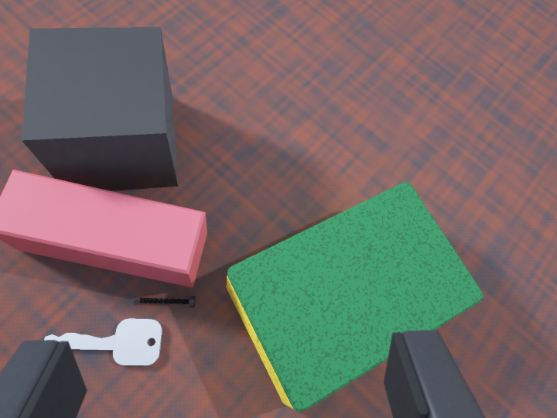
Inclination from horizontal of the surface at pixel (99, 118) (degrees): 0°
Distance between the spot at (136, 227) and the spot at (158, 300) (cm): 4 cm
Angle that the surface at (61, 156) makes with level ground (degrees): 90°
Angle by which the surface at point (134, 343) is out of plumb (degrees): 90°
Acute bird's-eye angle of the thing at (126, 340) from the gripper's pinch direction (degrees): 2°
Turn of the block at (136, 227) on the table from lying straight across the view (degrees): 11°
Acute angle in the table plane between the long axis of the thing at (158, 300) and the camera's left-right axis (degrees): 0°
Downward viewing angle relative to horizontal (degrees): 68°
